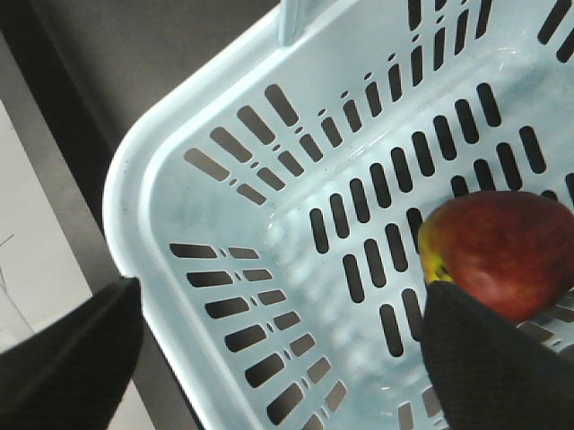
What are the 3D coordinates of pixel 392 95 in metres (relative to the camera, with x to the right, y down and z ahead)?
(0.065, -0.066, 0.282)

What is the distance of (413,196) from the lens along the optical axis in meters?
0.308

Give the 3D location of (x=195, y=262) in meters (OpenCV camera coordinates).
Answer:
(-0.046, 0.031, 0.221)

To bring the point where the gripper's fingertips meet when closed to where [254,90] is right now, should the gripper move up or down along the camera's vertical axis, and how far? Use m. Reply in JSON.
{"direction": "up", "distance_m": 0.077}

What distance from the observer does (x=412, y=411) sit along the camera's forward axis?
25.6cm

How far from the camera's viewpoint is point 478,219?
0.238 m

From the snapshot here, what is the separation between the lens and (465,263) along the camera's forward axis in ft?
0.766

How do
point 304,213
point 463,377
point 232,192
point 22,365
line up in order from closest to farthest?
1. point 22,365
2. point 463,377
3. point 232,192
4. point 304,213

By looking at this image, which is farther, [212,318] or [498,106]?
[498,106]

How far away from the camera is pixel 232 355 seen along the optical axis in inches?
7.65

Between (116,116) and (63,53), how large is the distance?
8.0cm

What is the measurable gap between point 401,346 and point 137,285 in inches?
8.77

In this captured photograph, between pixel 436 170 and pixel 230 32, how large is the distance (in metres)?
0.202

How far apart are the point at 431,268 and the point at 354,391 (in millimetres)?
95

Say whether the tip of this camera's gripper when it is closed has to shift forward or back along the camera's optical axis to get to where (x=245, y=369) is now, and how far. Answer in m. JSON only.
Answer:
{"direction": "forward", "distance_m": 0.078}

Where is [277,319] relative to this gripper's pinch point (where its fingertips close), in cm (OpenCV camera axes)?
(-0.7, 4.7, 16.7)

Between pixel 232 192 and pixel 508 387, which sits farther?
pixel 232 192

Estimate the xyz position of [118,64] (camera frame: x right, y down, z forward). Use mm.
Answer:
(-146, -116, 385)

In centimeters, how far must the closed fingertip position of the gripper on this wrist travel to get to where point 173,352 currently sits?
7.3

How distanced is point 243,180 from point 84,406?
17.9cm

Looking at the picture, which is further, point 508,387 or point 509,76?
point 509,76

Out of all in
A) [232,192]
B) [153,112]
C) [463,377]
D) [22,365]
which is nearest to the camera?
[22,365]

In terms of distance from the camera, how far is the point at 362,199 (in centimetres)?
31.6

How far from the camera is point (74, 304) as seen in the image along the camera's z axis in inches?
13.72

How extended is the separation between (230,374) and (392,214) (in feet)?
0.561

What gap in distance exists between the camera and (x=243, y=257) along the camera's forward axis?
0.290 m

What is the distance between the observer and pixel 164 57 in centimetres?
37.7
